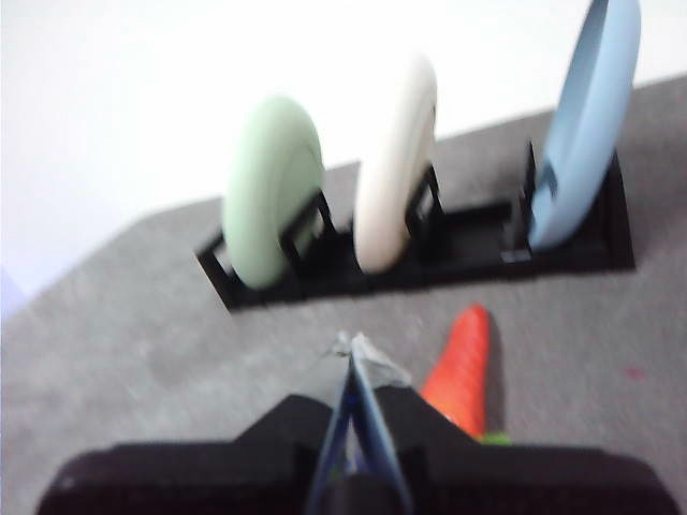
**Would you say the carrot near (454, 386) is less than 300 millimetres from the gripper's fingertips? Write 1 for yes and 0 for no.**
1

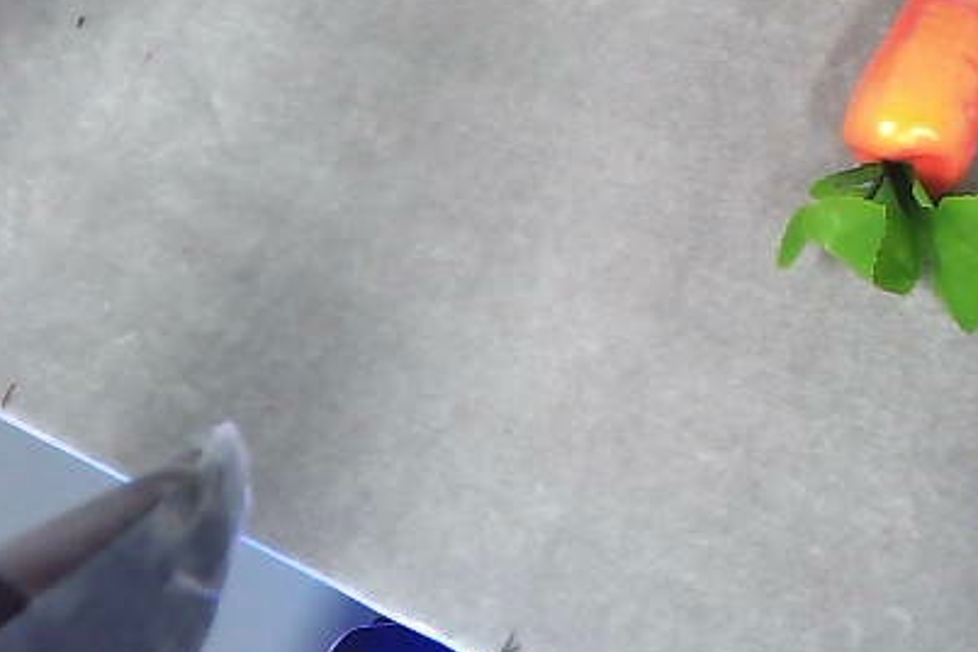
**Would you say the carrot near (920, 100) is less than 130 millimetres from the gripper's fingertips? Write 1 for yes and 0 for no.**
0

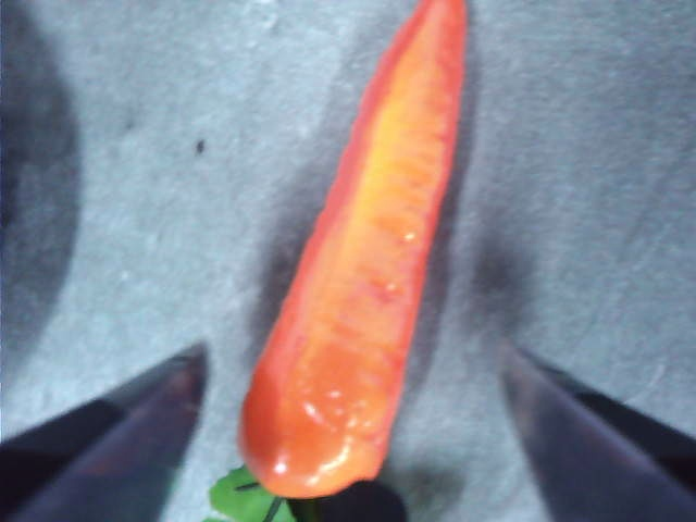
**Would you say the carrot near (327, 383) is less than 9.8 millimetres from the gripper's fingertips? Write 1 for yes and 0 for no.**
0

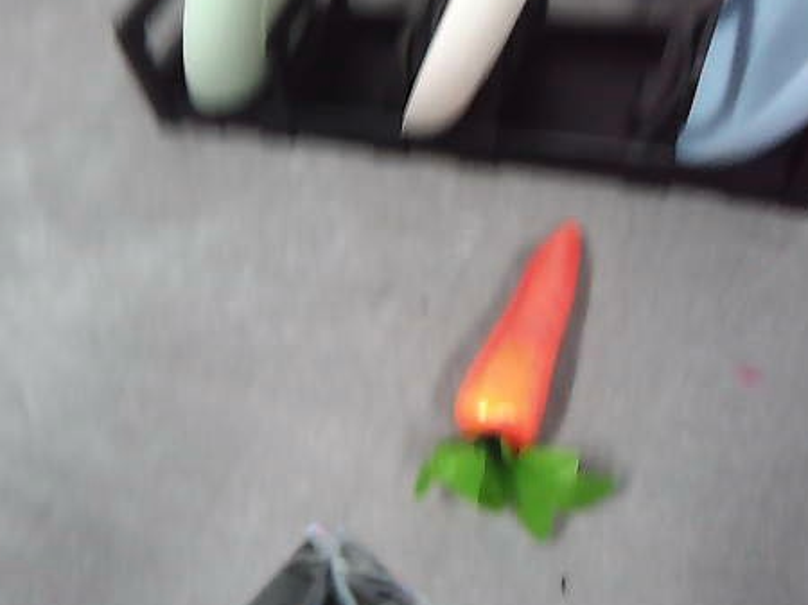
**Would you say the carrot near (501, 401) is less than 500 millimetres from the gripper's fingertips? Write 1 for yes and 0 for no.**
1

